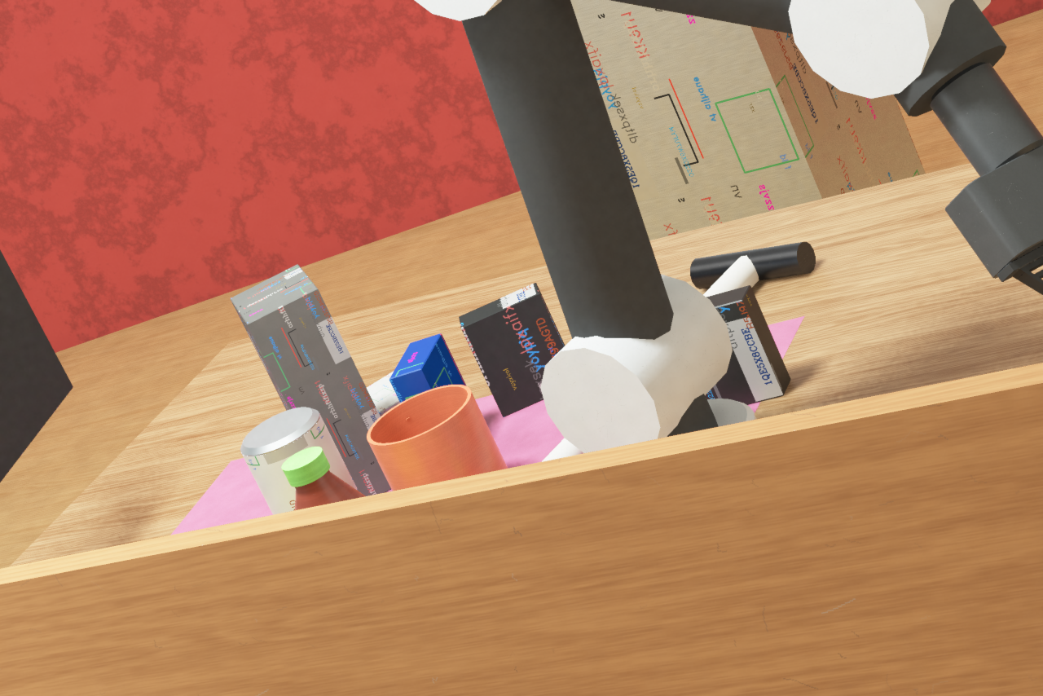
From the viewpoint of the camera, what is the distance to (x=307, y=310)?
7.026 ft

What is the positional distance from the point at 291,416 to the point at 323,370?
93 millimetres

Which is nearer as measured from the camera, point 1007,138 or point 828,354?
point 1007,138

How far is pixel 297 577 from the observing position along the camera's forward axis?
1419 mm

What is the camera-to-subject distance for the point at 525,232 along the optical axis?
511.0cm

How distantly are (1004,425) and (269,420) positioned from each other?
0.969 meters

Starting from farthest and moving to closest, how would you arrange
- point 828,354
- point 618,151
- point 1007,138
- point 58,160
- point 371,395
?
1. point 58,160
2. point 371,395
3. point 828,354
4. point 618,151
5. point 1007,138

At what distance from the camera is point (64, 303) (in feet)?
18.585

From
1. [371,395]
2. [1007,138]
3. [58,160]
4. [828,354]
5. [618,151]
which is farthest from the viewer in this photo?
[58,160]

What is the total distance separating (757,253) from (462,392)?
0.315m

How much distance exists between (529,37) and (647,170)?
1580mm

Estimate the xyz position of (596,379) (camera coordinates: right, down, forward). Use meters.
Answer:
(0.052, 0.022, 1.885)

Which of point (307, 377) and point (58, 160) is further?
point (58, 160)

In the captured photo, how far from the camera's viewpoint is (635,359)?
1.872 m

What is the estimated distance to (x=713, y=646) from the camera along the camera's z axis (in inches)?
52.45

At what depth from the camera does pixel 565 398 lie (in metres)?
1.912

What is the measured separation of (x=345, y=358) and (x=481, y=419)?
155mm

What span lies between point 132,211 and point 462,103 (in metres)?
0.743

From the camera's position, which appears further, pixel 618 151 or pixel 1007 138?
pixel 618 151

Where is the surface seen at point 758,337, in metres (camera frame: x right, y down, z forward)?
(0.175, -0.008, 2.017)

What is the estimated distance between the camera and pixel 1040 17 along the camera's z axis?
16.332ft

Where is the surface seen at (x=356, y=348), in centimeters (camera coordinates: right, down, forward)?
(-15.4, 0.0, 255.3)

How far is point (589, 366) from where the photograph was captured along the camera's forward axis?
1.883 m
